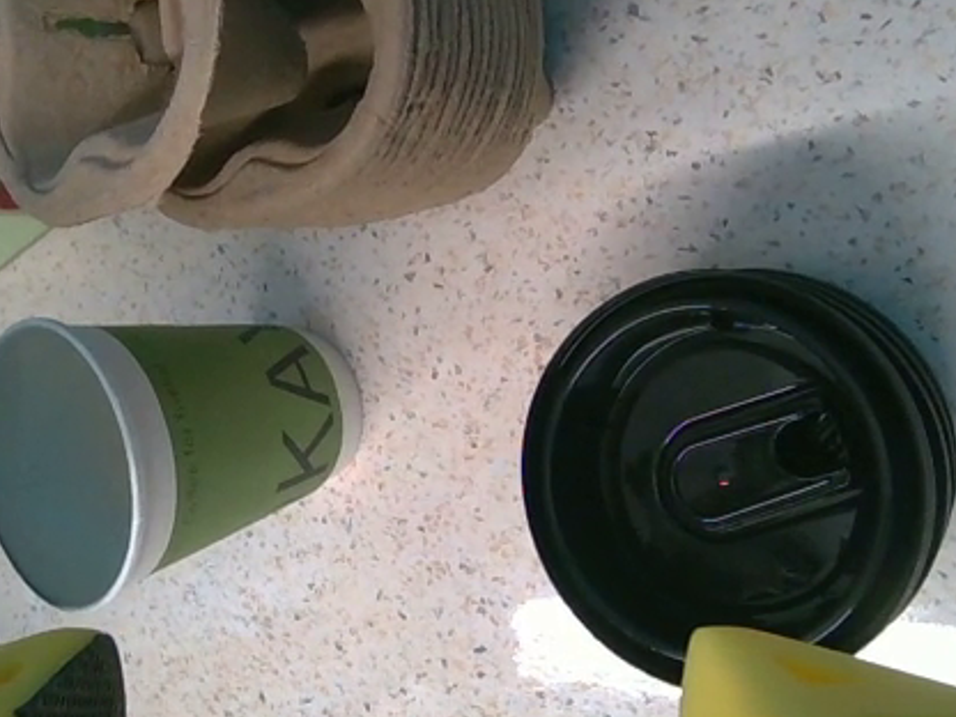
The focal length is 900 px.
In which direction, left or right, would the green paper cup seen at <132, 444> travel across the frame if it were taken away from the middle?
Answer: Left.
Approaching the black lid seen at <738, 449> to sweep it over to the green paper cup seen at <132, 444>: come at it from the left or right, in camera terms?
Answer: Right.
